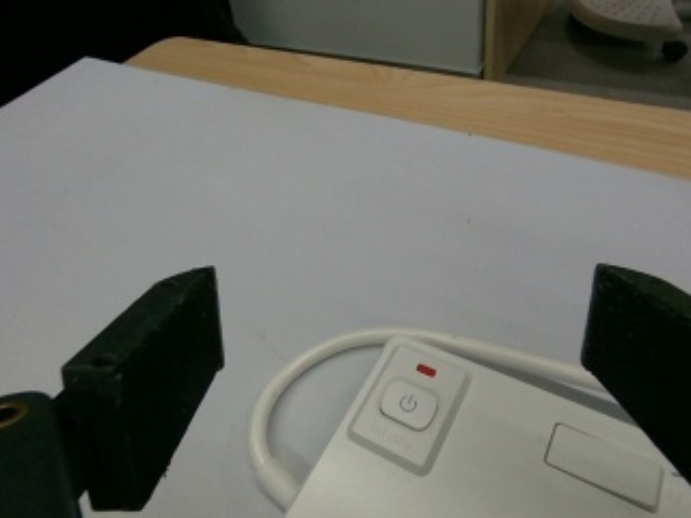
distance between the red light at (426, 370) and the point at (620, 374): 7.6 cm
